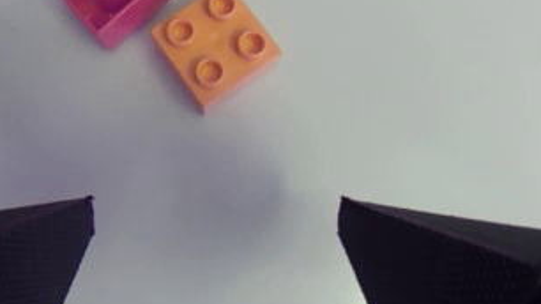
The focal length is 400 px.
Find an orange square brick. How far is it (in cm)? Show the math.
Location: (214, 43)
Endpoints: (175, 71), (253, 17)
Size in pixels = sqrt((253 - 175)^2 + (71 - 17)^2) = 95 px
Actual size ≈ 3.1 cm
Depth = focal length * actual size / size in pixels = 400 * 3.1 / 95 = 13.1 cm
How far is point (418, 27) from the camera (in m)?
0.15
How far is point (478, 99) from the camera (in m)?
0.15
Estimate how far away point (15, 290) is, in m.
0.07
